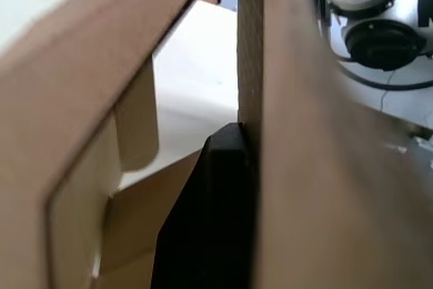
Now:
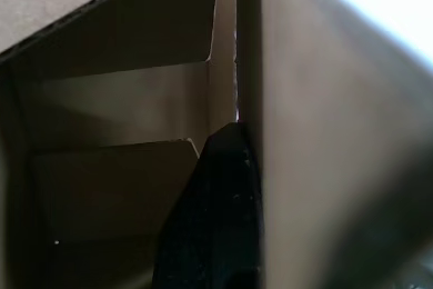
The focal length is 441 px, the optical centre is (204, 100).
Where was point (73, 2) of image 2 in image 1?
moved
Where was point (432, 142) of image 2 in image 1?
on the gripper
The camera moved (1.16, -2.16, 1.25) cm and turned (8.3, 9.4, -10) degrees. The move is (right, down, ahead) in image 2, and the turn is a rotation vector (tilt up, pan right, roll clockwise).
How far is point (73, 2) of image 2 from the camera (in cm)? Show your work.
Same point in image 1: it moved, so can't triangulate
Estimated depth ≈ 5.2 cm
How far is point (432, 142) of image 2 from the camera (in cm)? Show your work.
Same point in image 1: it moves with the camera, so can't triangulate
Estimated depth ≈ 5.0 cm
